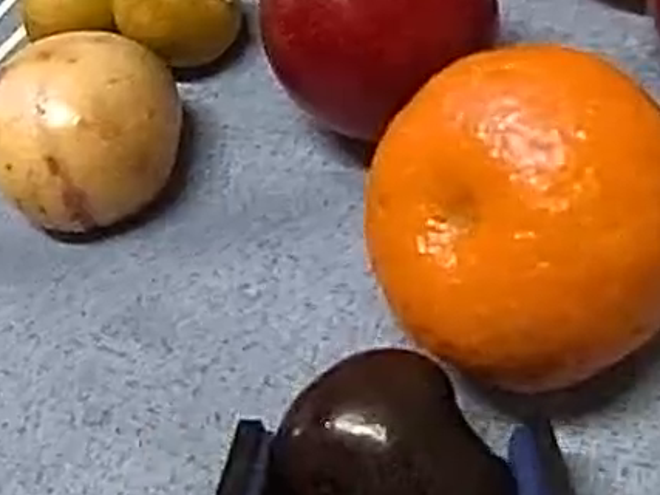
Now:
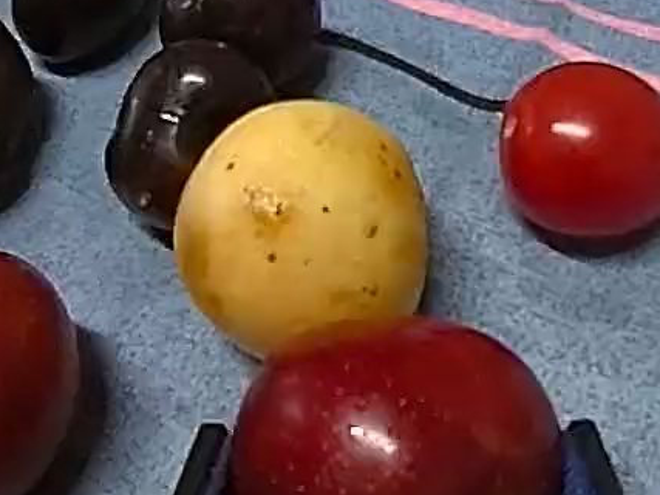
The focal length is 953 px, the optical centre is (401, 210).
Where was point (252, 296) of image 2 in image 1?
out of view
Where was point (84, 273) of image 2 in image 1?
out of view
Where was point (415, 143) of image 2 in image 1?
out of view
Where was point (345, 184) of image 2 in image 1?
out of view
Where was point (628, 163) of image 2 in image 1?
out of view
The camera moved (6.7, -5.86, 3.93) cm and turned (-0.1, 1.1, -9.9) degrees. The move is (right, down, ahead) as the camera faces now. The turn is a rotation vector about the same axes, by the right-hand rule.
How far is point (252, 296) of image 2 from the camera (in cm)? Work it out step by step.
Same point in image 1: out of view, so can't triangulate
Depth: about 12.4 cm
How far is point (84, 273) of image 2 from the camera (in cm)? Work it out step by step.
Same point in image 1: out of view, so can't triangulate
Depth: about 16.0 cm
